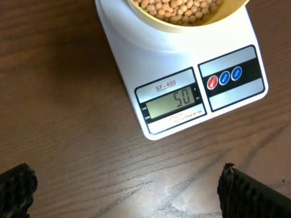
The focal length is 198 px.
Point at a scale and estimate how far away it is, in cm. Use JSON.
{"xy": [134, 54], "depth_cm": 20.4}
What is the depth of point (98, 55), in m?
0.23
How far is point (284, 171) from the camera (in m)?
0.24
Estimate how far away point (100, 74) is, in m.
0.23
